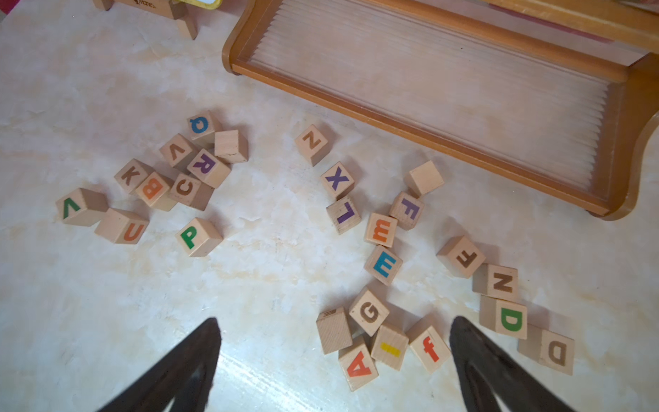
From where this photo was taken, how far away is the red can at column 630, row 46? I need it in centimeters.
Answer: Not in this picture
Along the viewing direction, how far away is pixel column 425, row 92? I need it in centimeters.
Answer: ~32.0 centimeters
How far off is pixel column 384, row 333 from whoever took this picture? I need it in centimeters.
Answer: ~23.6 centimeters
Locate the pale marbled table with one point.
Answer: column 277, row 285
How much distance separates the camera from the light wooden stand at column 145, row 5? I need it in centimeters.
Answer: ~31.9 centimeters
